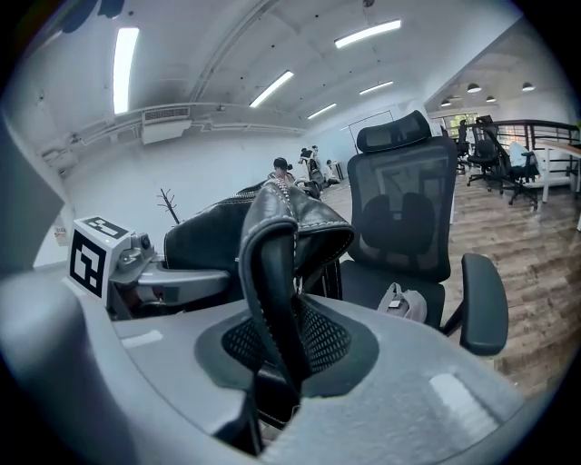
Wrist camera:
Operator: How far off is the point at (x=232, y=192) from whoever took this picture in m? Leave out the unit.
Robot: 3.13
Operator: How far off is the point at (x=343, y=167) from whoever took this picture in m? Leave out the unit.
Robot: 4.16
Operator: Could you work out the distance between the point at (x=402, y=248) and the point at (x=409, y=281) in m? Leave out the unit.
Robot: 0.14
